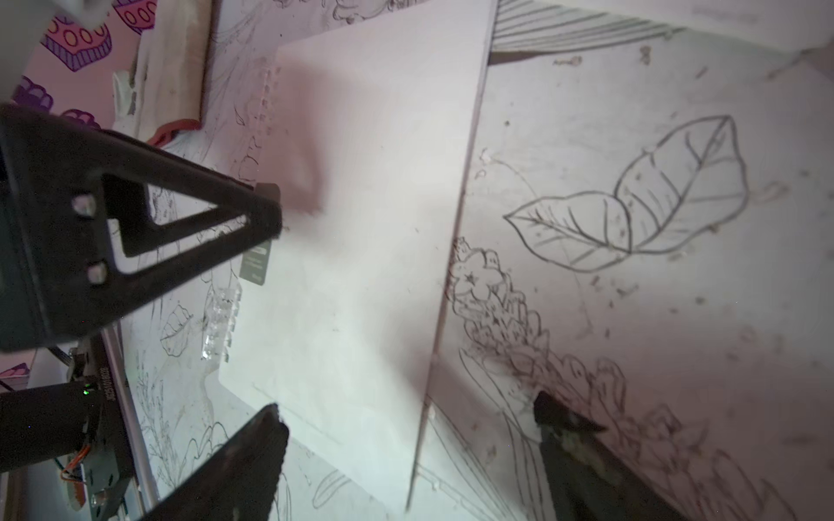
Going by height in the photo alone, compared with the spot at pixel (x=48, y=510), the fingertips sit higher.
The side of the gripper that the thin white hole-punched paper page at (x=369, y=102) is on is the left.
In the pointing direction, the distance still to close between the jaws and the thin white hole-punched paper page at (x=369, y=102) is 11.5 cm.
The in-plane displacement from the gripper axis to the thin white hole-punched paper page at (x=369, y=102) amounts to 2.3 cm to the left and 8.6 cm up.
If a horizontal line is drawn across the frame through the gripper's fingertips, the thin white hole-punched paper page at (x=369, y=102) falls above it.
